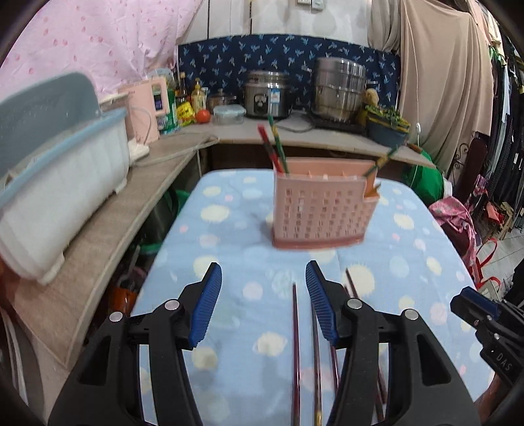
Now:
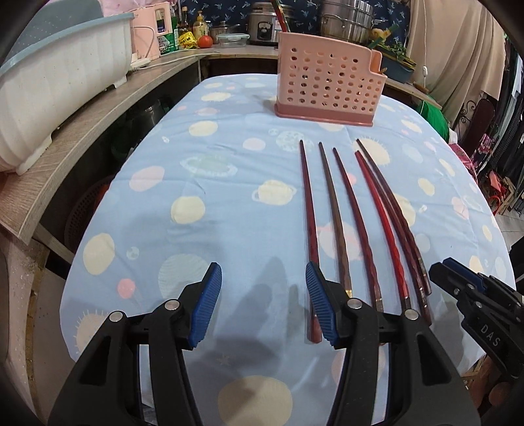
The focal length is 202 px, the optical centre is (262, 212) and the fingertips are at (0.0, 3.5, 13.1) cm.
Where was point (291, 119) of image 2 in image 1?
[286, 250]
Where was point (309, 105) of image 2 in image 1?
[303, 239]
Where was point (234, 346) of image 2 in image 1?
out of view
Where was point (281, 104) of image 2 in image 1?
[277, 238]
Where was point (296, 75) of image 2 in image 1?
[290, 214]
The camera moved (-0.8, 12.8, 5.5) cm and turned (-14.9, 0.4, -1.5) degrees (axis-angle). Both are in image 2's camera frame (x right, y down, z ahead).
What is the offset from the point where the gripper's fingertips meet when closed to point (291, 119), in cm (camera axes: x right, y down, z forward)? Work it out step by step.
In image 1: (286, 250)
Lens distortion: too large to triangulate
Depth ≈ 29.9 cm
Right of the camera ≈ 4.7 cm
Down from the camera ≈ -15.1 cm
From the fingertips = (right, down, depth) - fingertips = (4.7, -15.1, 29.9) - (0.0, 3.5, 13.1) = (4.7, -18.6, 16.8) cm
Between the fingers? no
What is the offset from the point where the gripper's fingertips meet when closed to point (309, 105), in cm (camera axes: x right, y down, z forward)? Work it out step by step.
In image 1: (303, 239)
Lens distortion: too large to triangulate
Depth ≈ 28.5 cm
Right of the camera ≈ 7.6 cm
Down from the camera ≈ -17.1 cm
From the fingertips = (right, down, depth) - fingertips = (7.6, -17.1, 28.5) - (0.0, 3.5, 13.1) = (7.6, -20.6, 15.4) cm
Between the fingers? no
